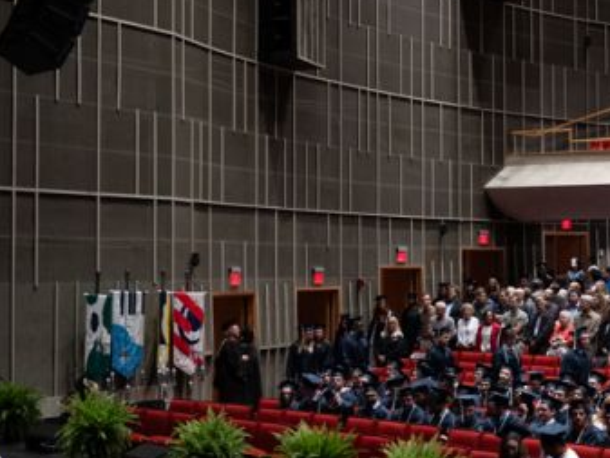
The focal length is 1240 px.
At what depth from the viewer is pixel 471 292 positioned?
70.3 feet

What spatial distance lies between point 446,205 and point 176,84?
7.99 m

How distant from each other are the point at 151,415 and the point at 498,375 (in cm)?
386

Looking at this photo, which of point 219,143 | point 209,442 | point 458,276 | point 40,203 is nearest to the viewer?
point 209,442

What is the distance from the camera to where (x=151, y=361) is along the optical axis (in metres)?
17.1

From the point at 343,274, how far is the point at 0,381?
317 inches

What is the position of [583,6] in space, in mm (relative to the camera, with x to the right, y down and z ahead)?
(6070, -4858, 26643)

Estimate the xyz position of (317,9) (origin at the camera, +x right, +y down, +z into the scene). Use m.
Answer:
(0.21, -3.51, 19.93)

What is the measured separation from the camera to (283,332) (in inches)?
792

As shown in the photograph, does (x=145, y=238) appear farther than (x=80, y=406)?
Yes

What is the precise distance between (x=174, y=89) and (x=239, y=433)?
24.8 ft

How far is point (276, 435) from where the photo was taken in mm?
11620

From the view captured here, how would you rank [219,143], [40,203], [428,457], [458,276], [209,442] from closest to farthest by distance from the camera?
[428,457] < [209,442] < [40,203] < [219,143] < [458,276]

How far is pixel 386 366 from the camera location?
58.1 ft

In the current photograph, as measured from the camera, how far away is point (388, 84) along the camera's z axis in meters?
22.5

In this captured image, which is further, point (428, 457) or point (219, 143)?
point (219, 143)

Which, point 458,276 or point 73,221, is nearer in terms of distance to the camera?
point 73,221

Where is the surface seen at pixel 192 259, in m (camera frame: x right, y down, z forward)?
(-1.56, 0.43, 17.60)

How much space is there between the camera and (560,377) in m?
13.9

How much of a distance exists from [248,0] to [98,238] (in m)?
4.90

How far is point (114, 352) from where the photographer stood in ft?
52.9

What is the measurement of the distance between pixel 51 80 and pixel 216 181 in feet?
11.7

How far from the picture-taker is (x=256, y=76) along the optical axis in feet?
63.9
